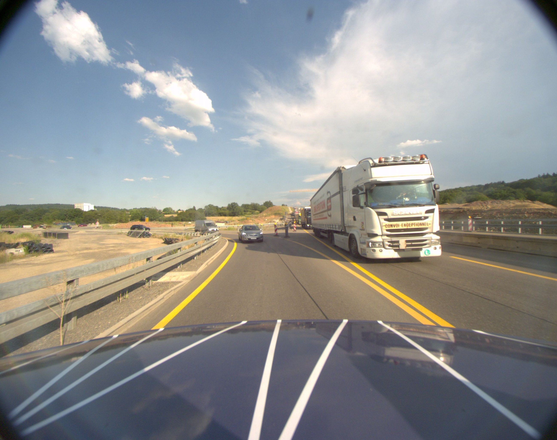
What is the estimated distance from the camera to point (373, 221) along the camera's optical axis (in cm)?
658

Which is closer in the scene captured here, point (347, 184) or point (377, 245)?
point (377, 245)

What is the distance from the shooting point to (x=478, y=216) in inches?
1066

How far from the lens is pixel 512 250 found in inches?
304

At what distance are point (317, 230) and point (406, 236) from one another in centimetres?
1185

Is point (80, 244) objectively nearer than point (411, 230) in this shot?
No

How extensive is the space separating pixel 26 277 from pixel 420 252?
17.6 m

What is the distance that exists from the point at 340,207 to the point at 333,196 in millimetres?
1143

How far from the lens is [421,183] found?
657 cm

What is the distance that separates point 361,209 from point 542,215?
1076 inches

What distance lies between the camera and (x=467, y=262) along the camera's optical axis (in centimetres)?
690

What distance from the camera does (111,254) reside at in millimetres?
17847

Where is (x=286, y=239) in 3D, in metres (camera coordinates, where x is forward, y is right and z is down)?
(18.71, 0.70, 1.61)

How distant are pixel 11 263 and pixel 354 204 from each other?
25.5 m

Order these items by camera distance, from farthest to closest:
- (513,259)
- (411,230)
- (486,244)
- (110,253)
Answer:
(110,253), (486,244), (513,259), (411,230)

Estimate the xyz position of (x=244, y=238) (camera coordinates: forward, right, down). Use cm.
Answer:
(1510, -269, 124)

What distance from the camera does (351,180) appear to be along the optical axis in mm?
7830

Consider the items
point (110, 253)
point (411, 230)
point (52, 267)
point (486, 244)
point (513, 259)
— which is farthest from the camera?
point (110, 253)

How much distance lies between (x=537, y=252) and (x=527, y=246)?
310 millimetres

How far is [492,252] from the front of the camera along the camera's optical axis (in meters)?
8.38

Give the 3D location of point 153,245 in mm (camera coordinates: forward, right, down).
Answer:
(25543, -16414, 3076)

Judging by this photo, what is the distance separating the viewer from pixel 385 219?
6542 millimetres

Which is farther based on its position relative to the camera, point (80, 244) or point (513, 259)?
point (80, 244)
